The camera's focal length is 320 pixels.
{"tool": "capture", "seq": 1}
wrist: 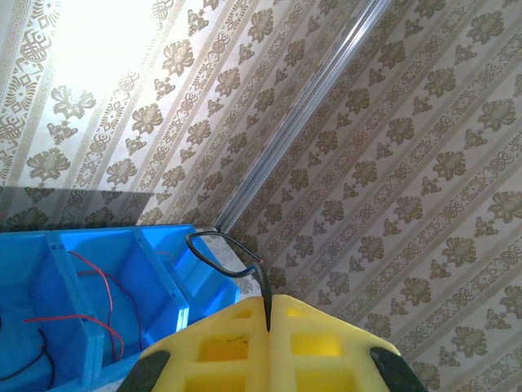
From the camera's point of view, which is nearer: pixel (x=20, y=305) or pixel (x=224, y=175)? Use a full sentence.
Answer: Looking at pixel (x=20, y=305) and pixel (x=224, y=175), what sits nearer the lens is pixel (x=20, y=305).
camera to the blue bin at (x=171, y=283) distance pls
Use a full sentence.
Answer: The camera's distance to the blue bin at (x=171, y=283) comes out to 57.2 centimetres.
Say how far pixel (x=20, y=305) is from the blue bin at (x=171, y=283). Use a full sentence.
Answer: distance from pixel (x=20, y=305) to the blue bin at (x=171, y=283) is roughly 23.3 centimetres
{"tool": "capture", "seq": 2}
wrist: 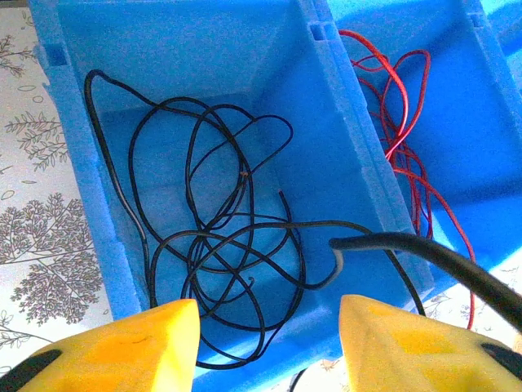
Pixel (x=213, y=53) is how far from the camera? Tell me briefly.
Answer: Pixel (x=213, y=53) sits 21.8 centimetres from the camera.
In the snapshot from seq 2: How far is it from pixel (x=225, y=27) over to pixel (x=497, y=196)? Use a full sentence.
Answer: Measured in 3D, the distance from pixel (x=225, y=27) to pixel (x=497, y=196) is 25.3 centimetres.
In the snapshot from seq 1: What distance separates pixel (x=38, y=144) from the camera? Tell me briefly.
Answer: The distance between the lens and pixel (x=38, y=144) is 53.2 centimetres.
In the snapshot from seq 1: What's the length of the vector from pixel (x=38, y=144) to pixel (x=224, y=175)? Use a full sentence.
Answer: In the real scene, pixel (x=38, y=144) and pixel (x=224, y=175) are separated by 48.0 centimetres, point to point.
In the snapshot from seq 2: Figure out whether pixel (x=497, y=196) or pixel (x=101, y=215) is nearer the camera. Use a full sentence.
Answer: The nearer to the camera, of pixel (x=101, y=215) and pixel (x=497, y=196), is pixel (x=101, y=215).
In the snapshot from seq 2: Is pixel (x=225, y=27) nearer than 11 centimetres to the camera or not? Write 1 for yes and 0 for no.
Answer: 0
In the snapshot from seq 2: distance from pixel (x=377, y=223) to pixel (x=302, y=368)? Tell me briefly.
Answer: The distance of pixel (x=377, y=223) from pixel (x=302, y=368) is about 10.9 centimetres.
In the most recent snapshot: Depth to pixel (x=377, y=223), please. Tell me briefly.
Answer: Pixel (x=377, y=223) sits 18.1 centimetres from the camera.
